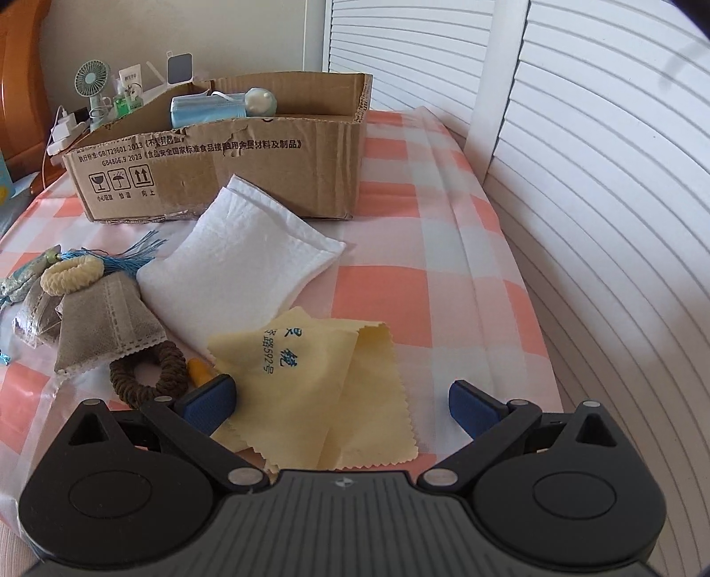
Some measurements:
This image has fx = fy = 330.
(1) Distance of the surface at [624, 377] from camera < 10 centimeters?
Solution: no
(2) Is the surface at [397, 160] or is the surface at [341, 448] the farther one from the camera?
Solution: the surface at [397, 160]
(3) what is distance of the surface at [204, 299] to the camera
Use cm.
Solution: 17.0 centimeters
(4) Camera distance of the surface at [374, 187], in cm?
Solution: 27.3 centimeters
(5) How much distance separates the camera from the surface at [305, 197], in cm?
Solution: 22.1 centimeters
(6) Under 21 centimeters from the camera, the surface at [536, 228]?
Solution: no
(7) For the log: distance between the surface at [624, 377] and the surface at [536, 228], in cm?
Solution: 18.2 centimeters
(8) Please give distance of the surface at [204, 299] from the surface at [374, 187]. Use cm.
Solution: 17.5 centimeters
